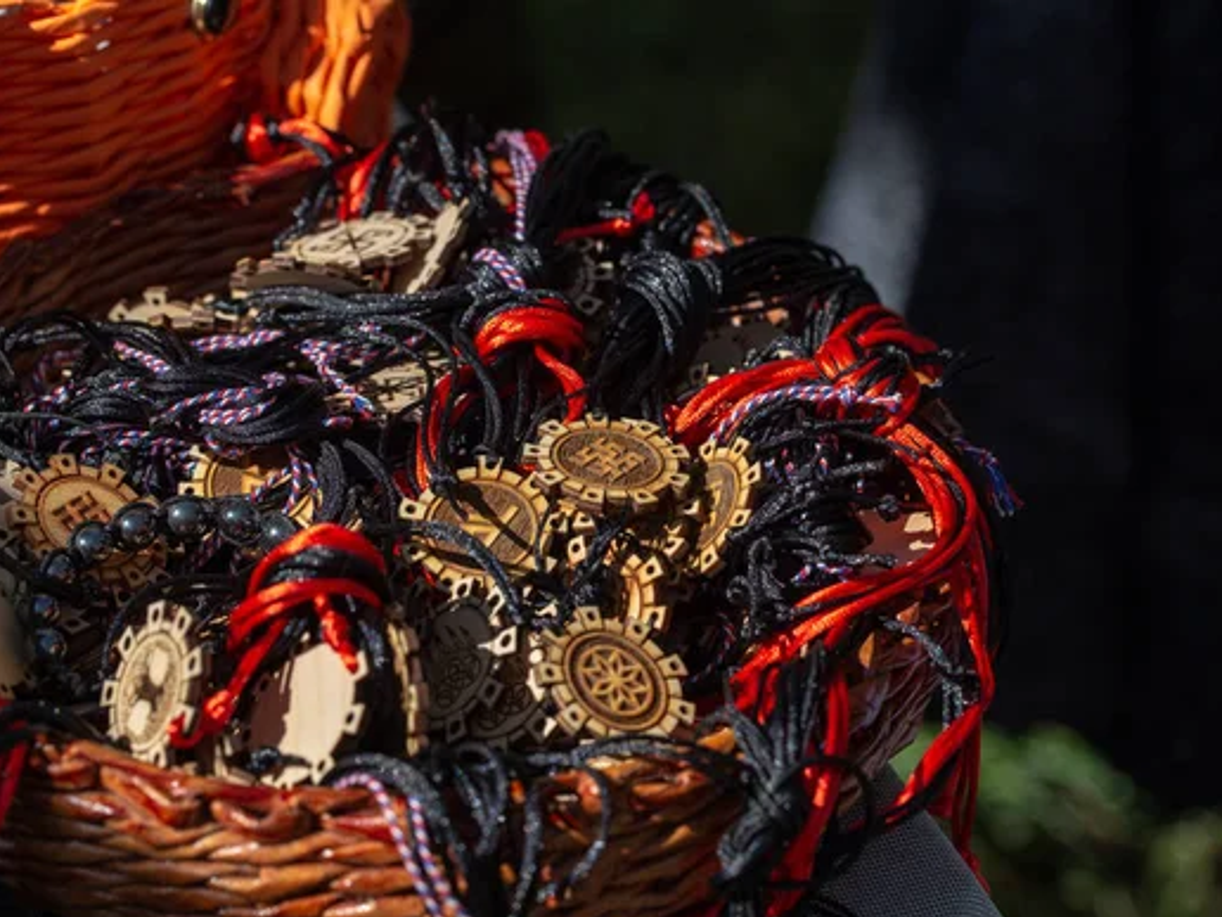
What is the maximum extent of the gear-shaped wooden pendant at column 609, row 463? Tell me briefly.
1.7 in or so.
How long would the round wooden medallion at column 155, row 681 be if I held it up to a ruler? Tell me briefly.
Approximately 1.4 in.
